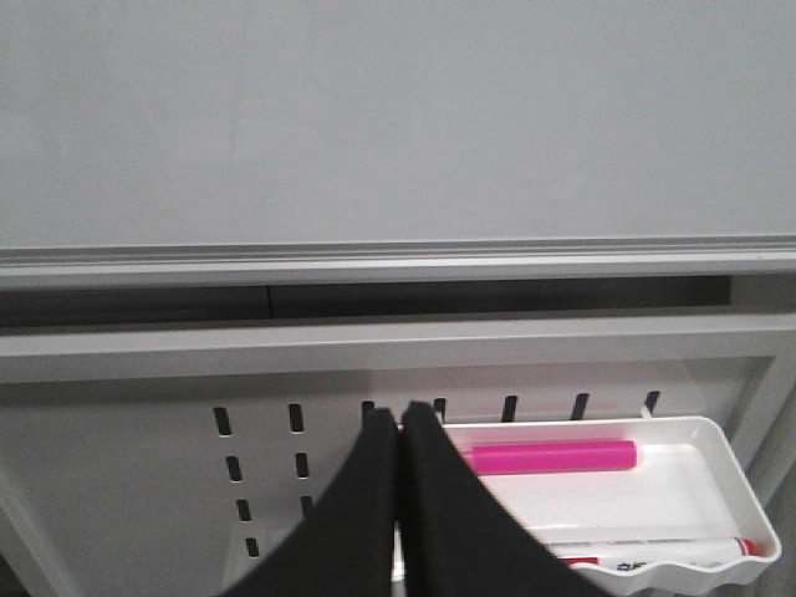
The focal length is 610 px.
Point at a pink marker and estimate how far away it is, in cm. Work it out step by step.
Position in the image: (554, 457)
Edges: (551, 441), (552, 473)
Size in pixels = sqrt((552 - 551)**2 + (473 - 441)**2) = 32 px
Real size ~ 1.8 cm
Depth = focal length * real size / size in pixels = 610 * 1.8 / 32 = 34.3 cm
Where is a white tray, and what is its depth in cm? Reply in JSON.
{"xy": [734, 499], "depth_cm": 32.6}
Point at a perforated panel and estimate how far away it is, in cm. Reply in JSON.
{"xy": [187, 423], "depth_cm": 34.2}
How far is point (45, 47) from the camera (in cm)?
21.3
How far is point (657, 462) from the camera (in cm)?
34.9
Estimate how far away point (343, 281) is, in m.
0.279
